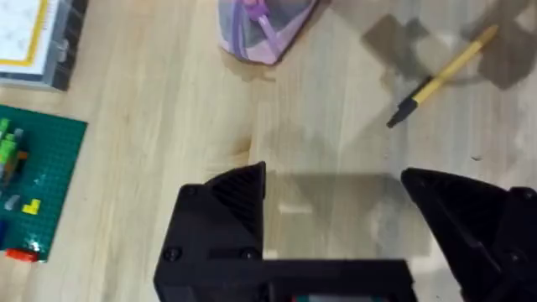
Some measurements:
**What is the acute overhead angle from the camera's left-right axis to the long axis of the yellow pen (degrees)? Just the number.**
40

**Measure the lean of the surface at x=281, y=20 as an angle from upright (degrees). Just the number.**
20

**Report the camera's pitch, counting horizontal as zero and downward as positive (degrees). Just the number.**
78

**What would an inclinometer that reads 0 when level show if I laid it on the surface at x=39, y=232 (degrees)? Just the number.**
3

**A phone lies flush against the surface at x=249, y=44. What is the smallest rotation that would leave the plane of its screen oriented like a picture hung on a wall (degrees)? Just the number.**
19

